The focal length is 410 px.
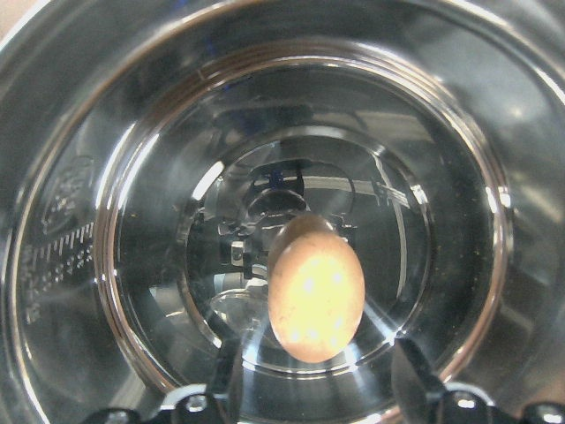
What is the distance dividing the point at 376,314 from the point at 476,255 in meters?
0.060

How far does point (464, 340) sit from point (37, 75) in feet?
0.697

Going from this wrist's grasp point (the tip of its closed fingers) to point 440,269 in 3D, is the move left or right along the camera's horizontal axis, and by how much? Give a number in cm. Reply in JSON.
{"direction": "right", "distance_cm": 7.0}

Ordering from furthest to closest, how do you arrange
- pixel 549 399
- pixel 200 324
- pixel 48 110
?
pixel 200 324
pixel 549 399
pixel 48 110

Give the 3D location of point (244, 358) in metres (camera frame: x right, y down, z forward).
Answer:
(-0.023, 0.082, 0.228)

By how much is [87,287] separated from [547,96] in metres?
0.201

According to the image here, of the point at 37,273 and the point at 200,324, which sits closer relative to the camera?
the point at 37,273

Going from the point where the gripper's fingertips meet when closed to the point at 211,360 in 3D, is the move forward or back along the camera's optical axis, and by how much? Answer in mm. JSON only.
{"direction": "forward", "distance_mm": 56}

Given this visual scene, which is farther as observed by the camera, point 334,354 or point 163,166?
point 163,166

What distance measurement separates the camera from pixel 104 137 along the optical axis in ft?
0.512

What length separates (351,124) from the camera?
213 millimetres

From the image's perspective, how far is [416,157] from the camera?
0.675ft

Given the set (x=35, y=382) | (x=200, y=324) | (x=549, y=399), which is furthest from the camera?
(x=200, y=324)

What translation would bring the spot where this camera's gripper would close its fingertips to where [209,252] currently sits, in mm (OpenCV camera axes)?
(-51, -37, 50)

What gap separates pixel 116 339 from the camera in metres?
0.193

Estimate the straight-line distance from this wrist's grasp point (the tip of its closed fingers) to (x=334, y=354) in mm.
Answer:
7

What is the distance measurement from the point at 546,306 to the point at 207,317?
162mm

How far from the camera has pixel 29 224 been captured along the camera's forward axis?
13.2 cm

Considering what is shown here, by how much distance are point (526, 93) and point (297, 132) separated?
106 millimetres

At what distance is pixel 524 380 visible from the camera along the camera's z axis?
0.178 meters

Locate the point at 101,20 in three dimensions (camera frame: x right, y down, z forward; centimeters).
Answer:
(-5.1, -5.3, 11.3)

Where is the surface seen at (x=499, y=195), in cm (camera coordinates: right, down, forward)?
(10.0, -0.7, 19.1)

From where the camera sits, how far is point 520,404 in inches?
6.95

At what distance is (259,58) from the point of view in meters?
0.185

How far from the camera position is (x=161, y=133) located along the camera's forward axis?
7.42 inches

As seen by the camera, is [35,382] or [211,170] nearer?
[35,382]

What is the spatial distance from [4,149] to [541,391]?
21.4 cm
